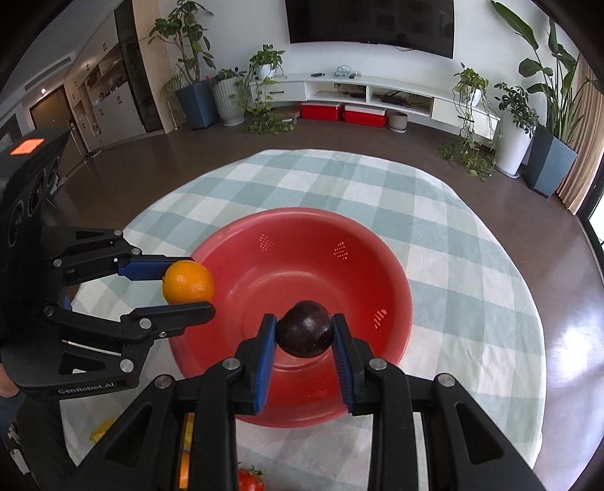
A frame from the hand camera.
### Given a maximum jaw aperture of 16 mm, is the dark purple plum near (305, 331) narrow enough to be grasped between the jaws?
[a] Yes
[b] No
b

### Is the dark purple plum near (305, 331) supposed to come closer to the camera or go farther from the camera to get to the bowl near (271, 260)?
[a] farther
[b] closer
a

